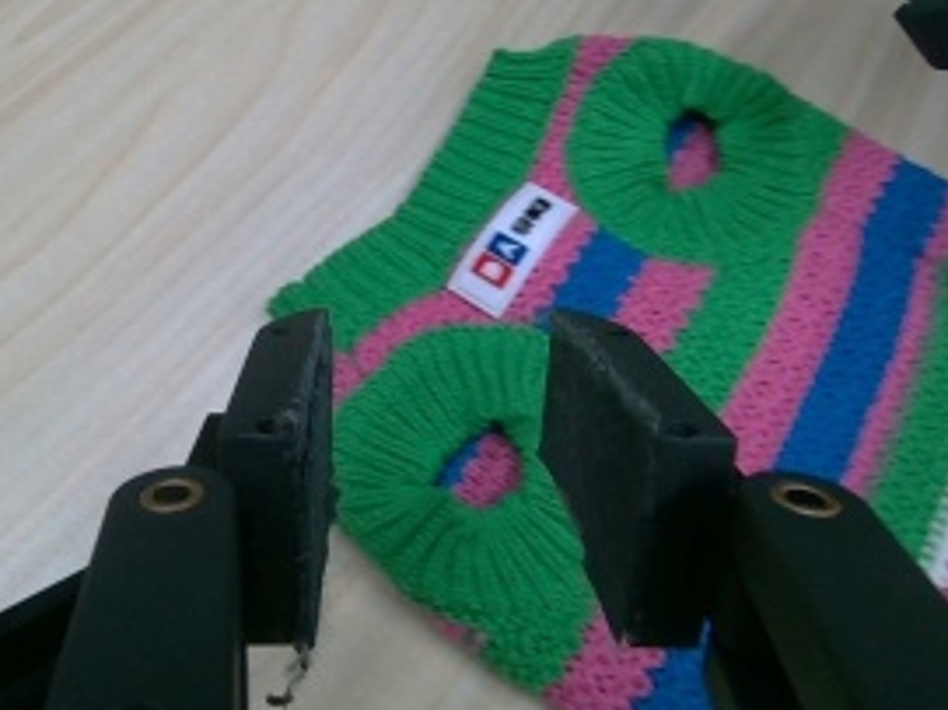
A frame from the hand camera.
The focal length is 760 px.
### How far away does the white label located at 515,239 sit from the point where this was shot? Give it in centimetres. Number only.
18.3

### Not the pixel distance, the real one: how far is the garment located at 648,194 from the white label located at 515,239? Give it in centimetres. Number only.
3.8

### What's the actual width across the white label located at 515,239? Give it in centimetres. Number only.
1.5

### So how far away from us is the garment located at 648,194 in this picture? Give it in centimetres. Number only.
19.1

